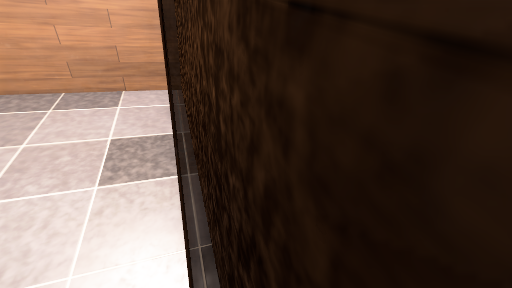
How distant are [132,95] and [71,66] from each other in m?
0.476

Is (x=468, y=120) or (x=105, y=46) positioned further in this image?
(x=105, y=46)

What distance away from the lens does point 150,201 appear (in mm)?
1137

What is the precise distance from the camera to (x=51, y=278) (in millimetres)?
822

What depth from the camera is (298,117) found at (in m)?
0.181

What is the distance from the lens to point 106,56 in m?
1.918

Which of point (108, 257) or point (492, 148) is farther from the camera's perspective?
point (108, 257)

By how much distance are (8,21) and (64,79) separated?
0.459 meters

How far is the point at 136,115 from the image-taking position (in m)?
1.786

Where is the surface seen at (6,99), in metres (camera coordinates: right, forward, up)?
(-1.907, 1.793, 0.340)

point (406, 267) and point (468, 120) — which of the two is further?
point (406, 267)

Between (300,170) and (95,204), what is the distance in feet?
4.018

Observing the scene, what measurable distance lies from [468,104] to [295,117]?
4.57 inches

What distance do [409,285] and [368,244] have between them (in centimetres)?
2.4

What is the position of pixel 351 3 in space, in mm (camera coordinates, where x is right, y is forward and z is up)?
(48, 118, 71)

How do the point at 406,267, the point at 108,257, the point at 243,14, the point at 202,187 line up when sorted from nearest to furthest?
the point at 406,267, the point at 243,14, the point at 108,257, the point at 202,187

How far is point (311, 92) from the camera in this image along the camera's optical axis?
6.31 inches

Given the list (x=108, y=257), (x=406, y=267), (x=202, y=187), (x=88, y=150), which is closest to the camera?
(x=406, y=267)

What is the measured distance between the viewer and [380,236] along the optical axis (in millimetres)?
116

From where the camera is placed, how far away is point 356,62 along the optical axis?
0.119 meters

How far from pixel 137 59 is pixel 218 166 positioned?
1.856 m

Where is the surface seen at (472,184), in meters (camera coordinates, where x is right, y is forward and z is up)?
(0.071, 0.077, -0.013)

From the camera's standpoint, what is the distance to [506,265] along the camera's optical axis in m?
0.071
